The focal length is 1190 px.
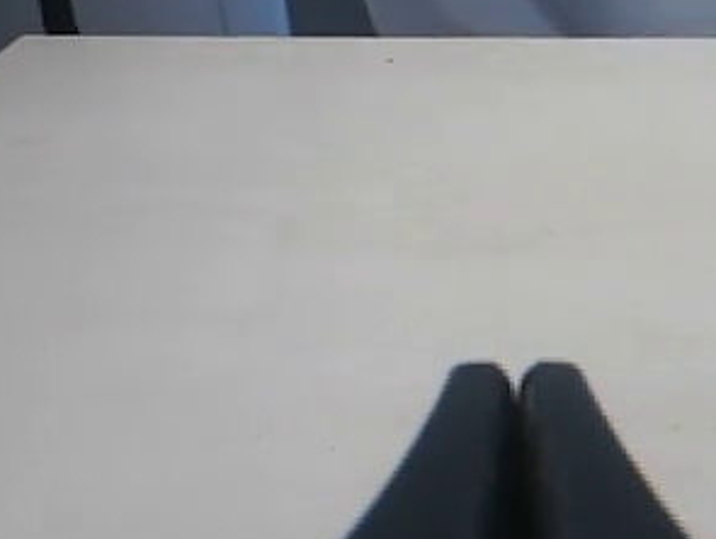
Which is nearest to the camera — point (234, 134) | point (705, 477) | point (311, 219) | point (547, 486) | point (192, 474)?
point (547, 486)

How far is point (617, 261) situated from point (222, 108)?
0.860 ft

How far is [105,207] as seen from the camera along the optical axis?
580 millimetres

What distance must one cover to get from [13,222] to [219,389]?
17.5cm

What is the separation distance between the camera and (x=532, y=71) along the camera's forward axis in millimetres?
651

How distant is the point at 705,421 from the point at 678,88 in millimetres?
261

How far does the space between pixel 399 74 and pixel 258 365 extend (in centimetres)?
25.9

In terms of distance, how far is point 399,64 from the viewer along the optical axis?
681 millimetres

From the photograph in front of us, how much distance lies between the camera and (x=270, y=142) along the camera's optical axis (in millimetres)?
615

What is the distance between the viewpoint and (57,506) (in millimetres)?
416

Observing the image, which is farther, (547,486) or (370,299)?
(370,299)

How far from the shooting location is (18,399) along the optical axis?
0.47 m

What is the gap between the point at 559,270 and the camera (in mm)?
487

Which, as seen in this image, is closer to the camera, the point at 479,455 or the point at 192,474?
the point at 479,455

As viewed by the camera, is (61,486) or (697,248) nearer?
(61,486)

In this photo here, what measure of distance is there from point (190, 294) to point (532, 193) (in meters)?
0.16

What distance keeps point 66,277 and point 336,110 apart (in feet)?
0.58

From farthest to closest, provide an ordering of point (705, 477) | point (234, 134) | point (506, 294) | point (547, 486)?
point (234, 134)
point (506, 294)
point (705, 477)
point (547, 486)

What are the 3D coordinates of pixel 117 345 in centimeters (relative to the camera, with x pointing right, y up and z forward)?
(-9.2, -2.8, 48.6)

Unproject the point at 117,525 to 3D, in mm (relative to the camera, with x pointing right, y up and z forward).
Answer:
(-74, -79, 405)

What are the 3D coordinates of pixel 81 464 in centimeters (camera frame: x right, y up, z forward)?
(-9.2, -6.4, 43.1)

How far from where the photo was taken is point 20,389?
18.54 inches

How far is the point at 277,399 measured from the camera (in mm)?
445
